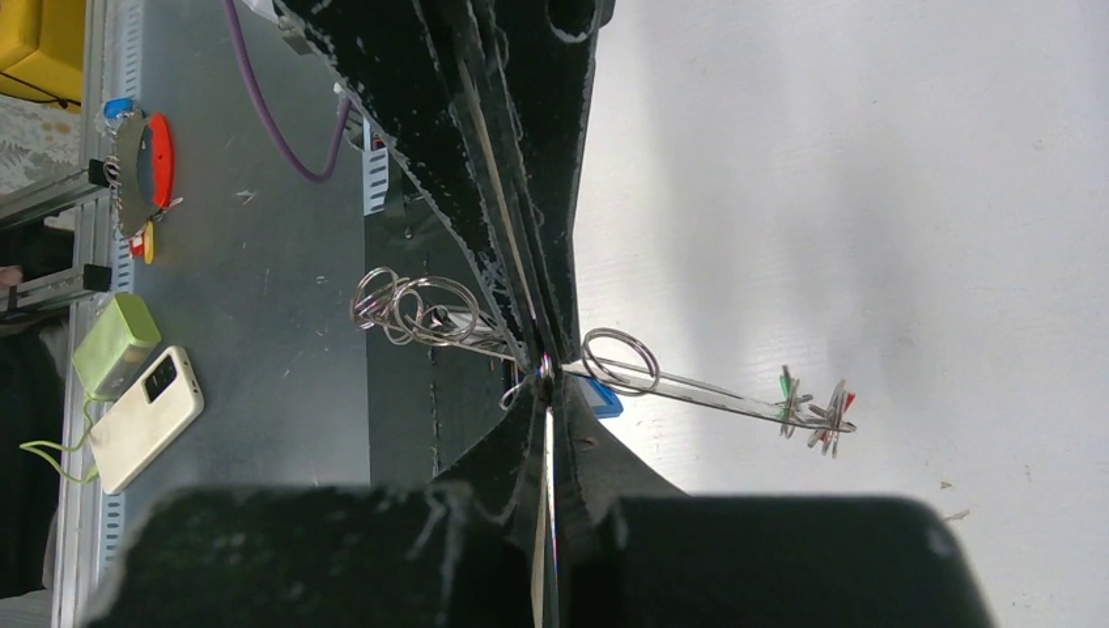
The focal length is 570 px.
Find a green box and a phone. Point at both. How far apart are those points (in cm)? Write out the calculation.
Green box: at (115, 343), depth ≈ 57.3 cm
Phone: at (144, 419), depth ≈ 56.7 cm
Gap across the image ≈ 8.4 cm
Depth gap = 57.3 − 56.7 = 0.6 cm
Straight-line distance = √(gap across the image² + depth gap²) = √(8.4² + 0.6²) = 8.4 cm
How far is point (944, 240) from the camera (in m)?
0.310
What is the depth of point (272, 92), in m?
0.561
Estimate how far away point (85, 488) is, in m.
0.614
